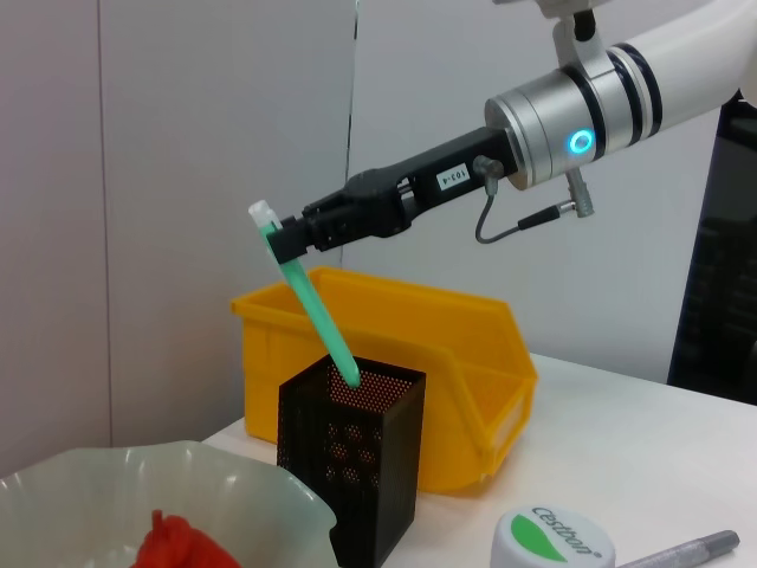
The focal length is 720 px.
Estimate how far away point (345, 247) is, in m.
0.91
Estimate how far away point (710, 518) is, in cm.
52.5
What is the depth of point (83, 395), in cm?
53.3
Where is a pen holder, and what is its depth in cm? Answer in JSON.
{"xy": [348, 440], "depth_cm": 42.0}
